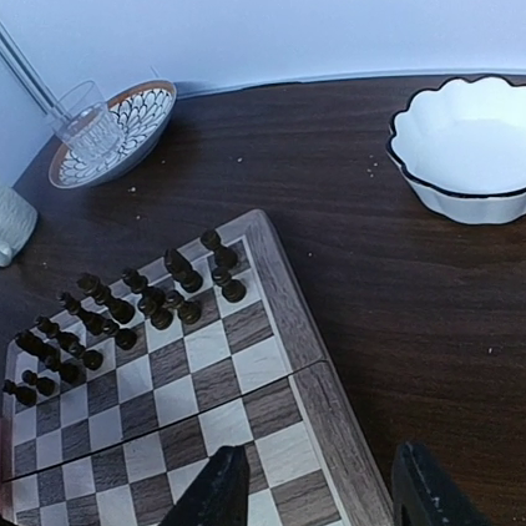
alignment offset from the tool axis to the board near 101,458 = 14 centimeters left and 14 centimeters down
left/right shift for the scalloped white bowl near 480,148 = 13 centimeters right
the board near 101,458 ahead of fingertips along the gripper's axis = 9 centimeters
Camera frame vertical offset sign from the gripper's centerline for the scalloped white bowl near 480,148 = Up
